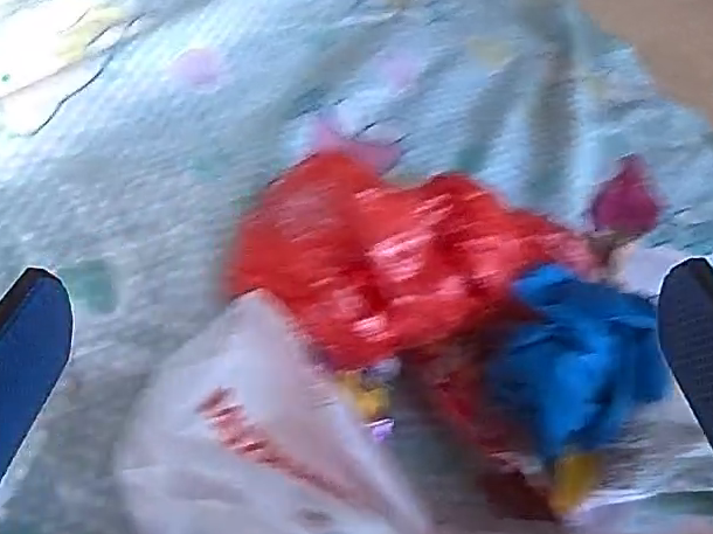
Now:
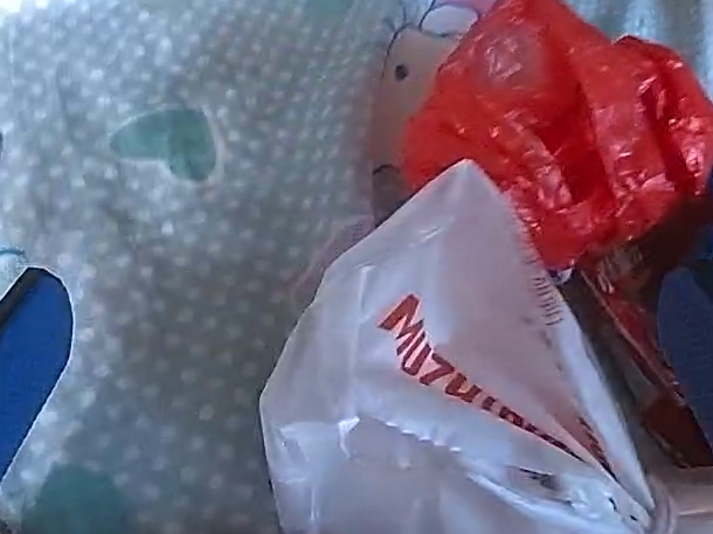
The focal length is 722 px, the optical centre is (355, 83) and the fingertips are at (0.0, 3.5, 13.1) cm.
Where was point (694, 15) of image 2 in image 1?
[568, 130]
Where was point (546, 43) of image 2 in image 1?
[339, 195]
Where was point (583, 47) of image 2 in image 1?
[367, 195]
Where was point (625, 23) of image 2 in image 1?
[492, 150]
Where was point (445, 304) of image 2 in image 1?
[250, 396]
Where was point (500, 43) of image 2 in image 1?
[293, 203]
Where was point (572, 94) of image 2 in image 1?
[355, 234]
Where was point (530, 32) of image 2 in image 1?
[325, 187]
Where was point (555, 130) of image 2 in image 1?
[353, 260]
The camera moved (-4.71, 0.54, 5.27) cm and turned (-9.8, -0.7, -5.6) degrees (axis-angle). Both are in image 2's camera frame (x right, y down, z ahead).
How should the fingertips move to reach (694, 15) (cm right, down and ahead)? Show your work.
Match in image 1: (568, 130)
Lens distortion: too large to triangulate
Estimated depth: about 32.3 cm
Right of the camera: about 16.5 cm
Down from the camera: about -3.3 cm
From the fingertips = (right, down, depth) - fingertips = (16.5, -3.3, 32.3) - (0.0, 3.5, 13.1) = (16.5, -6.8, 19.2) cm
Would the fingertips close on that exact spot? no
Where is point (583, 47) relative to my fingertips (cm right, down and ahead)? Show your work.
Match in image 1: (367, 195)
Lens distortion: small
Without the rotation = (367, 195) rotated by (9.8, 0.7, 5.6) degrees = (371, 72)
Shift in x = 371 - 583 = -212 px
Pixels from centre = 371 - 355 = 16 px
Depth = (focal length * move right - pixels from centre * move ahead) / shift = (722 * (-4.71) - 16 * 5.27) / (-212) = (-3400.62 - 84.32) / (-212) = -3484.94 / (-212) = 16.4 cm
Right of the camera: about 5.4 cm
Down from the camera: about -0.9 cm
From the fingertips = (right, down, depth) - fingertips = (5.4, -0.9, 16.4) - (0.0, 3.5, 13.1) = (5.4, -4.4, 3.3) cm
Would the fingertips close on that exact spot? no
